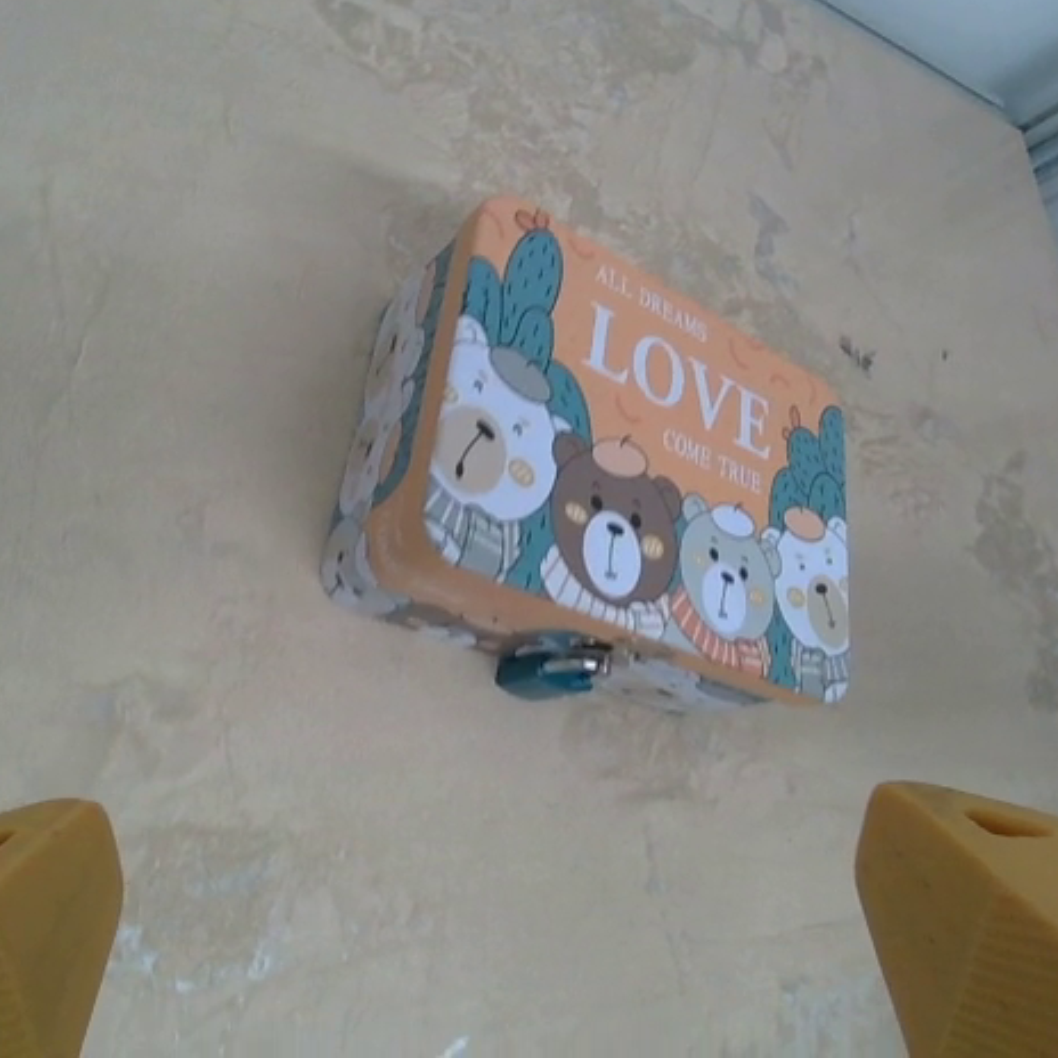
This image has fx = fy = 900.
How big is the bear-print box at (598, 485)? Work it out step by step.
Actual size ≈ 19.0 cm
Edges: (368, 369), (846, 611)
Size in the image = √((846 − 368)² + (611 − 369)²) = 536 px
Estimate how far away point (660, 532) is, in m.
0.280
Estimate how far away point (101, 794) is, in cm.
24.1
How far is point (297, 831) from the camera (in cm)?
26.7
